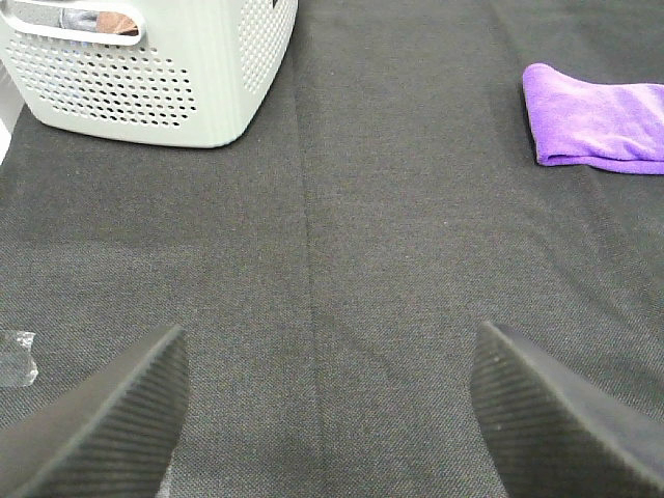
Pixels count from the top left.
How much distance separates the camera from the spot at pixel (542, 245) (cm)? Roughly 44.1cm.
Please report the distance between the lens and the spot at pixel (306, 325). (Unit: cm) Roughly 38.2cm.
Determine whether the spot at pixel (36, 375) is positioned at a distance of less than 21cm from the camera. No.
Does the camera see the spot at pixel (115, 210) at a greater distance than the spot at pixel (26, 315)? Yes.
how far away is the spot at pixel (363, 135) from the camera in this shot
(Unit: cm) 52.7cm, roughly.
What's the range from the camera to the spot at pixel (75, 184) (cm)? Close to 47.2cm.
